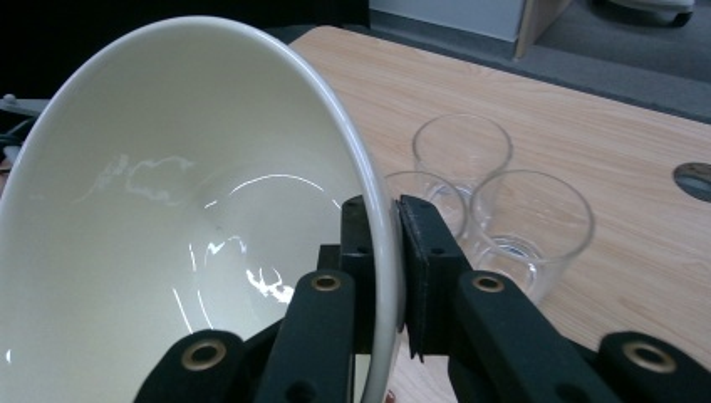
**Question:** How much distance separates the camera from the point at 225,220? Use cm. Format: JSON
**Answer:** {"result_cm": 17.7}

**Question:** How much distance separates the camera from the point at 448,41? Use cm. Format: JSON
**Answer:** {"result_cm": 159.8}

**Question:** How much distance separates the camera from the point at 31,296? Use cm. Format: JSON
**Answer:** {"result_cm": 14.3}

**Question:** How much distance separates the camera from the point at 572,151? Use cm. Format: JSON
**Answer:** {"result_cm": 36.6}

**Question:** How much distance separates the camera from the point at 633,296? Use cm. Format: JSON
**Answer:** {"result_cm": 26.9}

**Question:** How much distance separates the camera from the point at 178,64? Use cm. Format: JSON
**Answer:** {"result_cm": 13.1}

